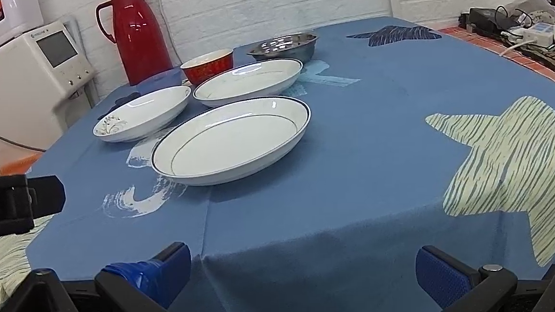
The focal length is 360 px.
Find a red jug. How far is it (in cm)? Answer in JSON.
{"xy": [138, 38], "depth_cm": 87.3}
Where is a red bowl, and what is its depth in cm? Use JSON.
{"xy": [202, 68], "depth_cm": 63.1}
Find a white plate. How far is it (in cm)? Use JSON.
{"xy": [236, 139], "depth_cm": 40.8}
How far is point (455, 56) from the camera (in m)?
0.544
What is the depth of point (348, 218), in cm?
26.4
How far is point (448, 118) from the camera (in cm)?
36.7
